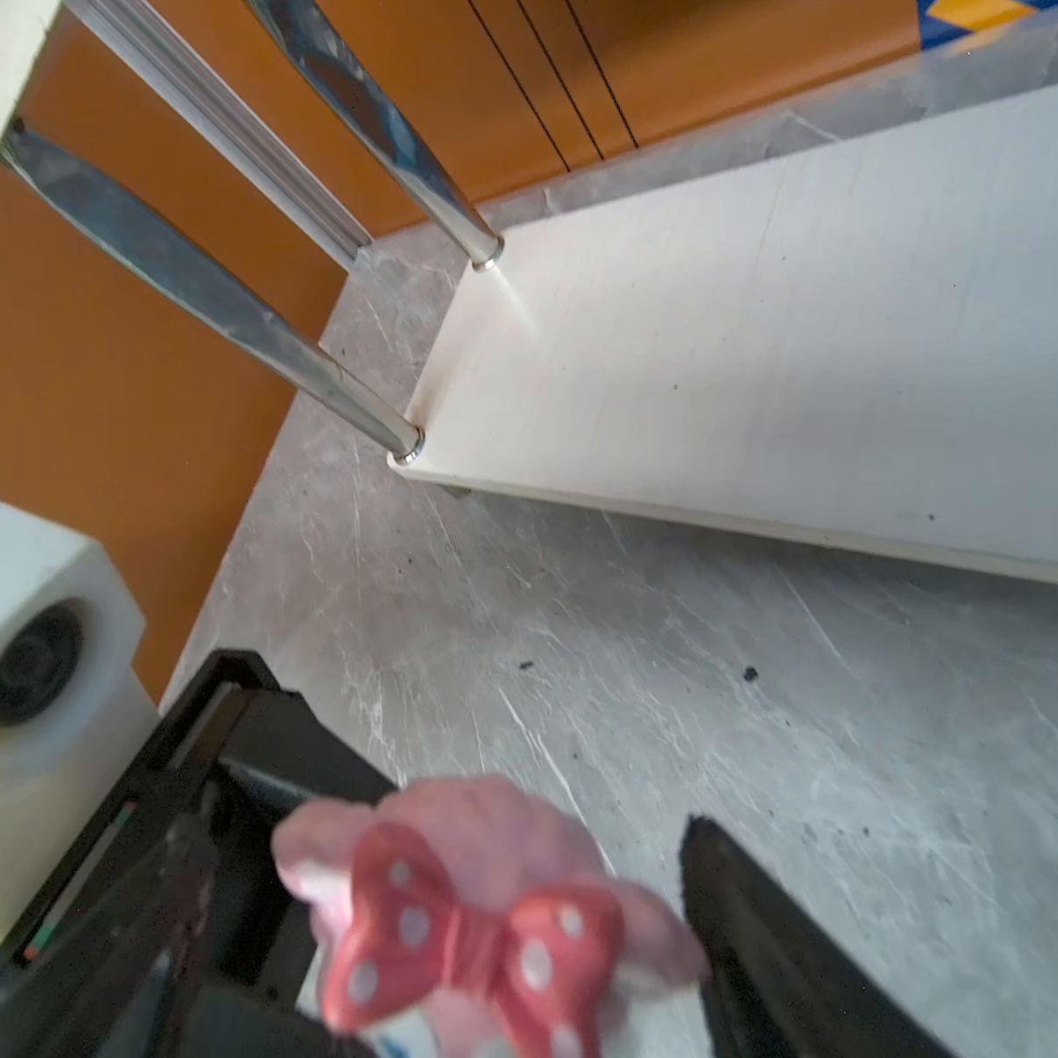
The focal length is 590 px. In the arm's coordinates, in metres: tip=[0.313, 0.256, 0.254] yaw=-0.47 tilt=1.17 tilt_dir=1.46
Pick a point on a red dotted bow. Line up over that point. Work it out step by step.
Red dotted bow: pixel (469, 924)
Going straight down, the gripper lands at: (437, 851)
Offset right in the image ≈ 0.007 m
Offset up in the image ≈ -0.010 m
Image right, in the arm's axes = (cos(yaw), sin(yaw)) = (cos(-0.47), sin(-0.47)) = (0.892, -0.453)
Image up, in the arm's axes = (-sin(yaw), cos(yaw)) = (0.453, 0.892)
Move = offset right × image right + offset up × image up = 0.007 × (0.892, -0.453) + (-0.010) × (0.453, 0.892) = (0.002, -0.012) m
New position = tip + move = (0.313, 0.256) + (0.002, -0.012) = (0.315, 0.244) m
Distance to move = √(0.002² + (-0.012)²) = 0.012 m
Already lined up (within 0.02 m)? 0.012 < 0.02, so yes
